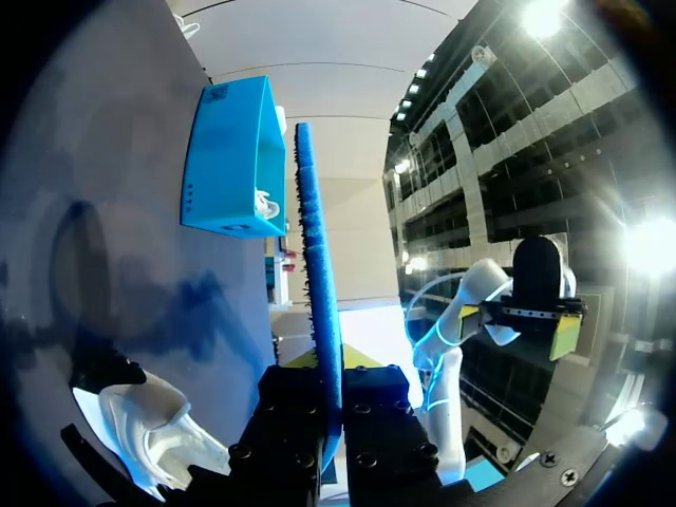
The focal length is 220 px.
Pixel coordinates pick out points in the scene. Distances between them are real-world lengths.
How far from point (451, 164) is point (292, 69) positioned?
176.60 inches

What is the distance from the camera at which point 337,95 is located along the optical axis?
1.734 m

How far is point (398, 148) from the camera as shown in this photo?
5.913 meters

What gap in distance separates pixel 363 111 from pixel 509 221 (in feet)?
11.080

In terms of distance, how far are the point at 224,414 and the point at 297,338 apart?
1816 millimetres

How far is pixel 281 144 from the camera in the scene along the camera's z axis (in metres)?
0.633

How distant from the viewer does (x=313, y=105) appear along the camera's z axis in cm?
186.5

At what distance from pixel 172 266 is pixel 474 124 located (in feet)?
16.852

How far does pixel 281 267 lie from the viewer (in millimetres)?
1789

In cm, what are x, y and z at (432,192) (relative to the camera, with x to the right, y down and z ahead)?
(245.1, -167.3, 512.7)

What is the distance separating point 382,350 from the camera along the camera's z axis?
6.188 feet

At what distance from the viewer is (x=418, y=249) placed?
6006mm

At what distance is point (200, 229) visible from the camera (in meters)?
0.381

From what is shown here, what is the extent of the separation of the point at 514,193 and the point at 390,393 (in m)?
4.615

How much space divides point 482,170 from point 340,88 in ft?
10.976

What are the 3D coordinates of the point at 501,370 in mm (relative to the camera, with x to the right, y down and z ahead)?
(3763, 2540, 3572)

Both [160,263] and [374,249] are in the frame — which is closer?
[160,263]

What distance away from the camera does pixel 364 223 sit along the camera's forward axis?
261.9 cm

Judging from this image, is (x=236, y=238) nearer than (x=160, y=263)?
No

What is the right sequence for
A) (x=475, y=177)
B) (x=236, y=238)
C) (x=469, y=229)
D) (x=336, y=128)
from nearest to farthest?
(x=236, y=238), (x=336, y=128), (x=475, y=177), (x=469, y=229)

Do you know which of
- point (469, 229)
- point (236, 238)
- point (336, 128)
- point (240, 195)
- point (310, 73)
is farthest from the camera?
point (469, 229)

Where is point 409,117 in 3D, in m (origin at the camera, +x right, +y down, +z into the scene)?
(2.015, -3.872, 5.017)

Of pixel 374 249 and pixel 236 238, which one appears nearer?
pixel 236 238
